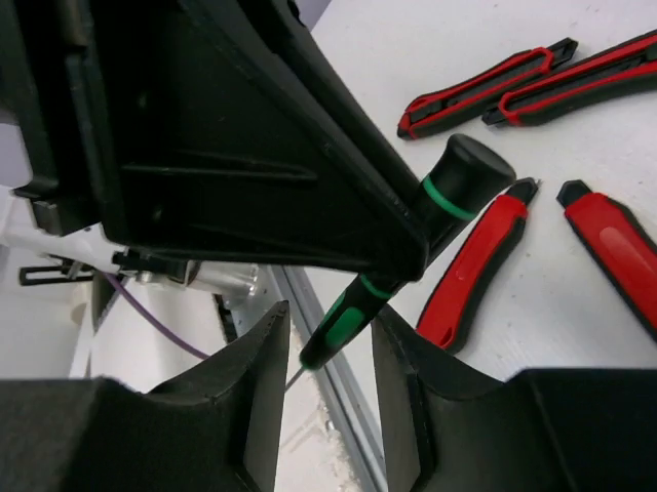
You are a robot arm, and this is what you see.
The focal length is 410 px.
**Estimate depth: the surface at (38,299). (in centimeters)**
226.1 cm

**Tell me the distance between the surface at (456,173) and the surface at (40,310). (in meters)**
2.762 m

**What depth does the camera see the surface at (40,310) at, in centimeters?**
225.3 cm

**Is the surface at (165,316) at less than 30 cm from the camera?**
No

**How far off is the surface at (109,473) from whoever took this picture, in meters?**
0.038 m

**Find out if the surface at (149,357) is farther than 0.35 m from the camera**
Yes

